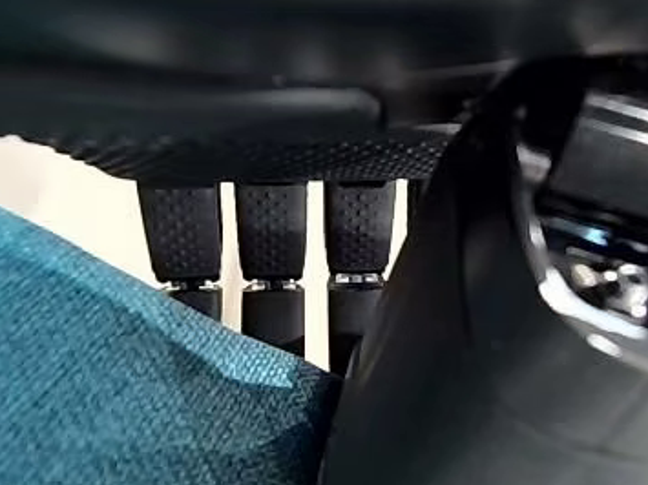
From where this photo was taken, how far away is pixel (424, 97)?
In this image, the depth of pixel (424, 97) is roughly 6.4 centimeters.

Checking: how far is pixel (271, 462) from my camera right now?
Along the camera's viewing axis, pixel (271, 462) is 9.2 centimeters out.

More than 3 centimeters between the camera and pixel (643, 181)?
Yes.

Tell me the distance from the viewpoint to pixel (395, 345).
Pixel (395, 345) is at a depth of 7.5 centimeters.

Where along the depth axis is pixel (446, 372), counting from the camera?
Pixel (446, 372) is at a depth of 6.7 centimeters.

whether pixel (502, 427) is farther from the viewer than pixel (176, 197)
No.

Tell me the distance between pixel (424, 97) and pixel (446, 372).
A straight line from pixel (424, 97) to pixel (446, 372) would be 3.3 centimeters long.

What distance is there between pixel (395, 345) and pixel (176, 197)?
Going straight from pixel (395, 345) to pixel (176, 197) covers 7.0 centimeters.

